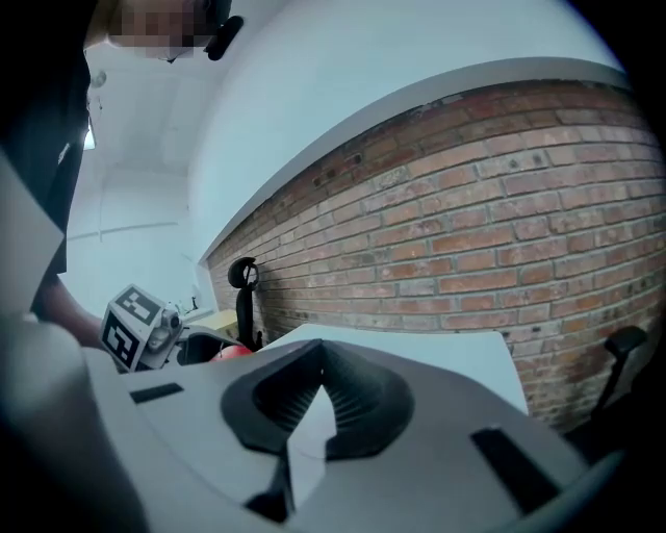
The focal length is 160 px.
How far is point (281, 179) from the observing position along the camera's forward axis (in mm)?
570

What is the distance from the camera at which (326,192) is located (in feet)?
1.81

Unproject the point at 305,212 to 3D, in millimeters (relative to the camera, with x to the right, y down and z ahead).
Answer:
(-119, -213, 631)

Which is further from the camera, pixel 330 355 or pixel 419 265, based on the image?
pixel 419 265

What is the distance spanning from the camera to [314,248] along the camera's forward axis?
2.071 ft

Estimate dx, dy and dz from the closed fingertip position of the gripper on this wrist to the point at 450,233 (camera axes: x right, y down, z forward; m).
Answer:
(0.302, -0.132, 0.242)

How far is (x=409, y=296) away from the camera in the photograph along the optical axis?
1.440 ft

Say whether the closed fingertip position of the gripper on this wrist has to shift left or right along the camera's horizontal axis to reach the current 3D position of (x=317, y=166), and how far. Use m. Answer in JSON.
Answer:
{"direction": "left", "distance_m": 0.056}

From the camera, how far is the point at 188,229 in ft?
5.58

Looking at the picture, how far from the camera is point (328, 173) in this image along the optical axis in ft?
1.74

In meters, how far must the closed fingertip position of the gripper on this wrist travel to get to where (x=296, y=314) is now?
0.73

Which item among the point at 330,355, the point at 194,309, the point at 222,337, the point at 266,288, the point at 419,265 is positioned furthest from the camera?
the point at 194,309

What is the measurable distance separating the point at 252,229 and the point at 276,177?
494 millimetres

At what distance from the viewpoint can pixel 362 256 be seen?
1.678 feet

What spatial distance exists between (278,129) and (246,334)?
876mm

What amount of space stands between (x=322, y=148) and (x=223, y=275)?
1572 mm

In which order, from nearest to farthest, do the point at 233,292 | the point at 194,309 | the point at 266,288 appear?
the point at 266,288 → the point at 233,292 → the point at 194,309

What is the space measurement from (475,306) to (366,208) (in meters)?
0.42

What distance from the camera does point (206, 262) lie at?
70.44 inches

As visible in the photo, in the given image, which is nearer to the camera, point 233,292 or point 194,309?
point 233,292

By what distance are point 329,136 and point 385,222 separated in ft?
1.01

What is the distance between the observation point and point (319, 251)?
0.62 metres

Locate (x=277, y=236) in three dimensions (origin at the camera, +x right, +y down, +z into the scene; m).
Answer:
(-0.288, -0.140, 0.771)

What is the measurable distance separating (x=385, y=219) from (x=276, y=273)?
630 mm

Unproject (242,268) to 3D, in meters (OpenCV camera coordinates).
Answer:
(-0.462, 0.018, 0.738)

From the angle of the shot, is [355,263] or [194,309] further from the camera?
[194,309]

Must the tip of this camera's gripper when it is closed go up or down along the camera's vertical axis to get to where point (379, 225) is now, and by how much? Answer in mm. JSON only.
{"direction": "up", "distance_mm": 171}
